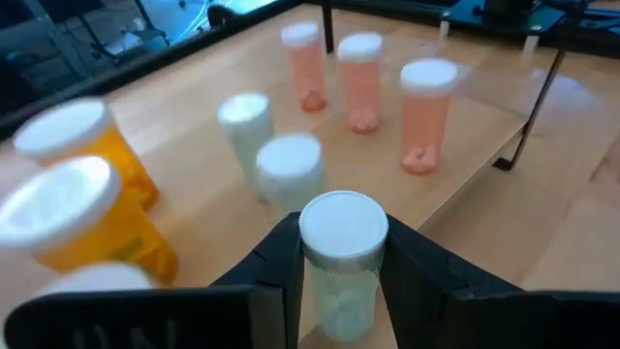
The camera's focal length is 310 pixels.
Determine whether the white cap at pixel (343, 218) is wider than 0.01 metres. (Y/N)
Y.
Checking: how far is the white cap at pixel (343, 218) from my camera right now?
Close to 0.093 metres.
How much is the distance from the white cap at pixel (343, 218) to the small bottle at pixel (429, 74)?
About 0.099 metres.
